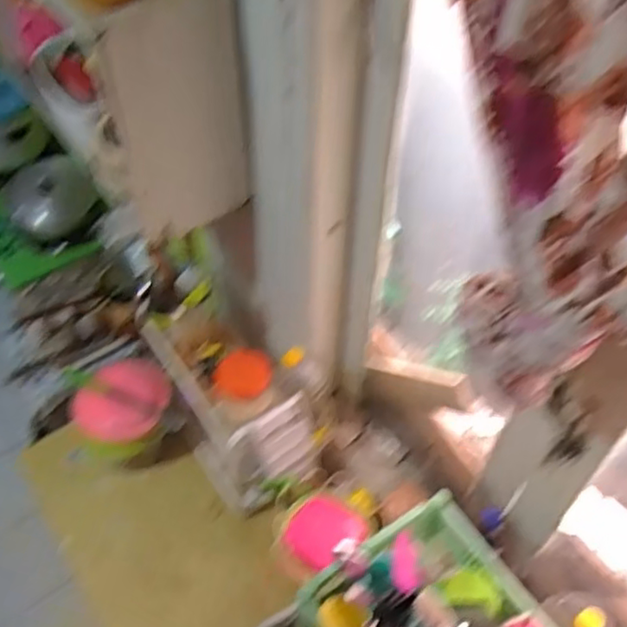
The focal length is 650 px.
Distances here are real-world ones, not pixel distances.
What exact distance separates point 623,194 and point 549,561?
82.4 centimetres

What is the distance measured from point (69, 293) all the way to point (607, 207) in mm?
1551

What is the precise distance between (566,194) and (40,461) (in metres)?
1.48

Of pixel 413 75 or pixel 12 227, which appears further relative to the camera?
pixel 12 227

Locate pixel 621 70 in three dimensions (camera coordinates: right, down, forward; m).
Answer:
(0.223, -0.176, 0.501)

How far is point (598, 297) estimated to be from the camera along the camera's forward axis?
1.960 ft

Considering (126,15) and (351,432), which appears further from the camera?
(351,432)

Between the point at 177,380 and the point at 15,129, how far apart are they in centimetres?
93.7

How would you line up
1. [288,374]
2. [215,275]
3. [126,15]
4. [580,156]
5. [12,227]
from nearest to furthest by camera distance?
1. [580,156]
2. [126,15]
3. [288,374]
4. [215,275]
5. [12,227]

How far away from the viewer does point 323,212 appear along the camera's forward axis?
1071mm

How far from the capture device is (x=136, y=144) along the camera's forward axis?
96.7 cm

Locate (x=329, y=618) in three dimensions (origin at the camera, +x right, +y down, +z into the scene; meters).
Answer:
(0.020, 0.416, 0.871)

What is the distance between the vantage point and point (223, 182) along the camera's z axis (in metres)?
1.12

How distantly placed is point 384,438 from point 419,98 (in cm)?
79.2

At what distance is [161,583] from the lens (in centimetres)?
161.1

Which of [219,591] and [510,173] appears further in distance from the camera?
[219,591]

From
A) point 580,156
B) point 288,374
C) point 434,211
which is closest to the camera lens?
point 580,156

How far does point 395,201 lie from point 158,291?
0.48 meters

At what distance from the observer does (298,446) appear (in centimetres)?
131.8

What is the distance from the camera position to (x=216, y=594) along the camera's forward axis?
155.3cm

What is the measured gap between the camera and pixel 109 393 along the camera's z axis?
1449 millimetres

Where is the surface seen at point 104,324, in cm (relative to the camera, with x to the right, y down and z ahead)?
(-57.0, 3.1, 174.4)

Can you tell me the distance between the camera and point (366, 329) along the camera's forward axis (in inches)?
52.50
